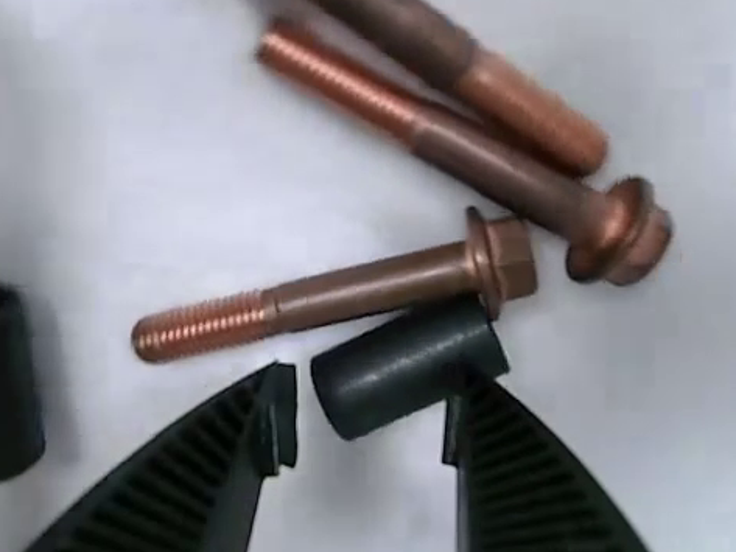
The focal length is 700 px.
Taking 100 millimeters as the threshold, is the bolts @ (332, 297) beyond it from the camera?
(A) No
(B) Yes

B

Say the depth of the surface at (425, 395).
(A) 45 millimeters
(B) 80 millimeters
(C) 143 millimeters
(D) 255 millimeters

C

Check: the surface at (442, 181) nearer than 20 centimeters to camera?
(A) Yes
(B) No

A

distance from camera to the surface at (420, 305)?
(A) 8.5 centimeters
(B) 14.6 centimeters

B

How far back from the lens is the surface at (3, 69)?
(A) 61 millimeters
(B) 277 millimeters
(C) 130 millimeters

C

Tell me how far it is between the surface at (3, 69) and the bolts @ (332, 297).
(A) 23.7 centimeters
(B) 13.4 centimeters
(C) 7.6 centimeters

C

